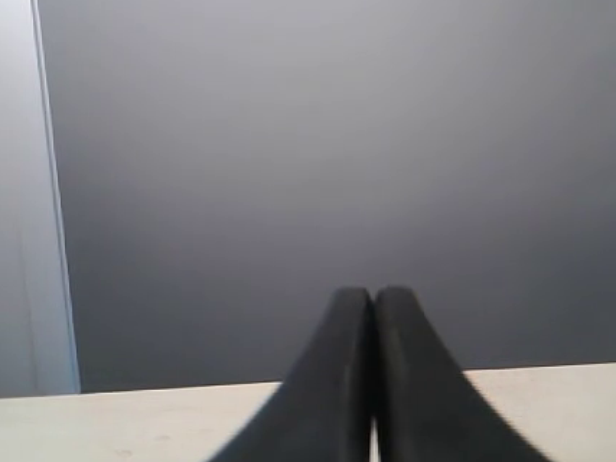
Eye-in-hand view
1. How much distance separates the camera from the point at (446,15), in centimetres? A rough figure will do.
66 cm
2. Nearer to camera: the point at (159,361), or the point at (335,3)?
The point at (335,3)
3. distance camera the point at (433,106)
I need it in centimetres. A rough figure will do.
69 cm
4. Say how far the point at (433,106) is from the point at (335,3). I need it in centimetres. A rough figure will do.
14 cm
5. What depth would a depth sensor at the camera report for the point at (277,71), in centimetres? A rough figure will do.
68 cm
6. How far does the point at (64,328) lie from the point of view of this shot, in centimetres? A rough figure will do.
77 cm
